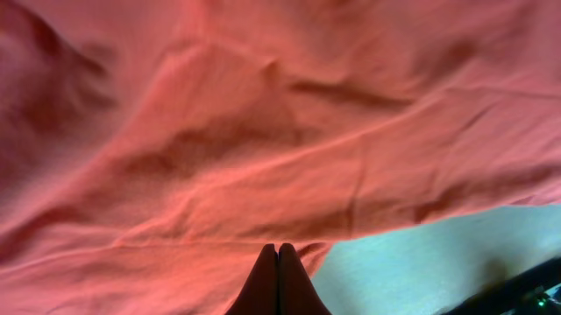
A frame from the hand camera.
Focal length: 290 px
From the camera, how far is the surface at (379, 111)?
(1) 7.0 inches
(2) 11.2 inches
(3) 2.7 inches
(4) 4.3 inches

1

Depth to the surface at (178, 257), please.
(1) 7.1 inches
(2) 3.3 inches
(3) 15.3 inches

1

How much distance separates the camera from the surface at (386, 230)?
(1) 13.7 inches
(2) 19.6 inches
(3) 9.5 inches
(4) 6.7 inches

3

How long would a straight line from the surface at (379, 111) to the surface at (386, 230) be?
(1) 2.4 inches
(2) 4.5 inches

2

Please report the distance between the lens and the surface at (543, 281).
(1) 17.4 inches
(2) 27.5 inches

1

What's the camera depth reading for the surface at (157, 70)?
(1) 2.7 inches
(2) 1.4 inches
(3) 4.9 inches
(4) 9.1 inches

3

